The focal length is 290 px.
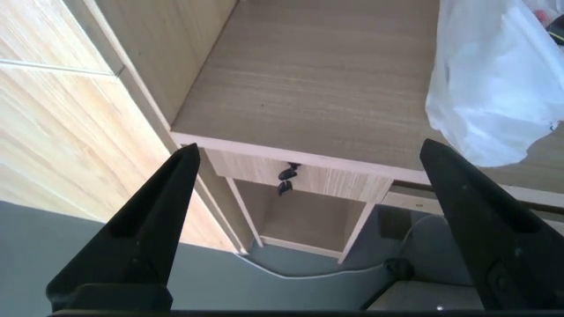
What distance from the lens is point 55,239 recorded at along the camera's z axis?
3.628 ft

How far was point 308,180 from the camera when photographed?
1.540ft

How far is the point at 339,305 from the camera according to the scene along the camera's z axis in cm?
93.1

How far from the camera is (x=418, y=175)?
0.366 meters

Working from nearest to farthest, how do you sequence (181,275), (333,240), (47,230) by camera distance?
(333,240) < (181,275) < (47,230)

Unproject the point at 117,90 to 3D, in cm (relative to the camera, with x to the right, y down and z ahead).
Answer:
(-18.6, -8.4, 32.3)

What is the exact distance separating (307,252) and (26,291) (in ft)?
3.309

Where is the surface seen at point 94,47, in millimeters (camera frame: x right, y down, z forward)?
(-180, -113, 273)

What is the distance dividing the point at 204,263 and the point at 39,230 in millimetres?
707

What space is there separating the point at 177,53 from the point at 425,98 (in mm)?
361

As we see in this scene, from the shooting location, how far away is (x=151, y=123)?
1.232ft

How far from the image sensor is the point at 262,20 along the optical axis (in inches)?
20.70

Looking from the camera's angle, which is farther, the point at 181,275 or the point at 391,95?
the point at 181,275

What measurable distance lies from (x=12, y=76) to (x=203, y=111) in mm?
222

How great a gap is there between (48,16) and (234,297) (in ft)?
2.994

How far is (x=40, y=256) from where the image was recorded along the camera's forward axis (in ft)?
3.519

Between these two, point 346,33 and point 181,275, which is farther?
point 181,275

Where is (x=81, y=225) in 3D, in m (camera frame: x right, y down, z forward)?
(-0.797, 0.247, 1.134)

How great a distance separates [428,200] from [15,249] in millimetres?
1433

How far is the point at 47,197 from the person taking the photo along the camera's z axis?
31.74 inches

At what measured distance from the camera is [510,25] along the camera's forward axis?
281mm

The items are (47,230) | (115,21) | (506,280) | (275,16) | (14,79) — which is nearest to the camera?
(506,280)

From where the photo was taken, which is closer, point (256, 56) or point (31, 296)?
point (256, 56)
